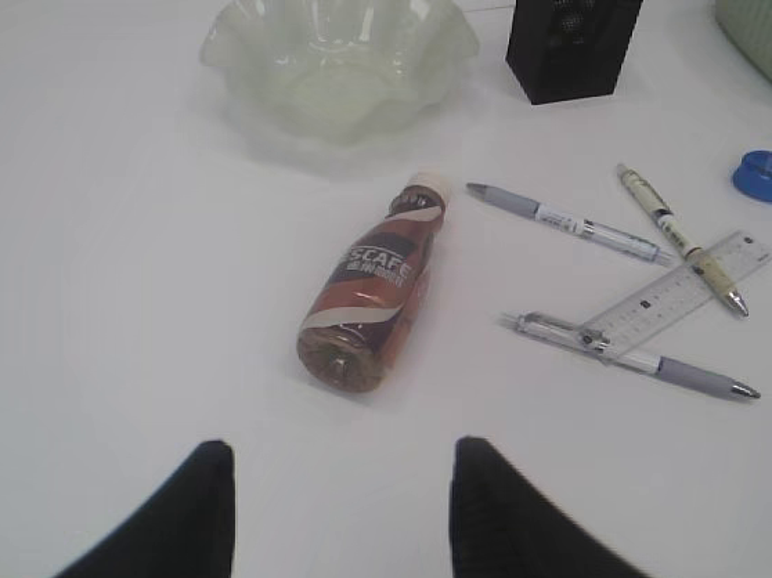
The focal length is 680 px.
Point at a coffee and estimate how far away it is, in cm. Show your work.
Pixel: (370, 293)
Edge pixels: (339, 261), (420, 306)
Size in pixels = sqrt((420 - 339)**2 + (306 - 261)**2) = 93 px
True size ~ 5.6 cm
Distance = focal length * true size / size in pixels = 680 * 5.6 / 93 = 40.9 cm
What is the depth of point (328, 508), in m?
0.366
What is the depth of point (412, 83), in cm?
59.9
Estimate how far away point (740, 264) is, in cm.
45.0
